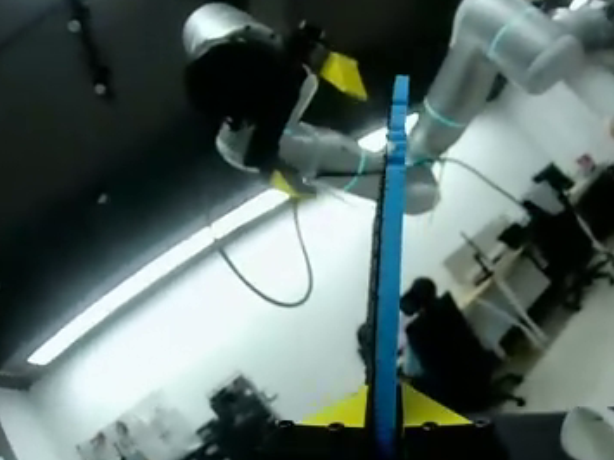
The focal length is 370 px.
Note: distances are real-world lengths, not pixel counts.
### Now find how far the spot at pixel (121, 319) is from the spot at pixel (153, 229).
Estimated: 0.91m.

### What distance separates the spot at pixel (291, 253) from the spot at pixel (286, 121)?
Around 3.10m.

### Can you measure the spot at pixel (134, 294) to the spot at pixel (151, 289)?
They're about 0.29m apart.

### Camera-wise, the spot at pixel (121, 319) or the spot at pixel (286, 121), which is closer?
That would be the spot at pixel (286, 121).

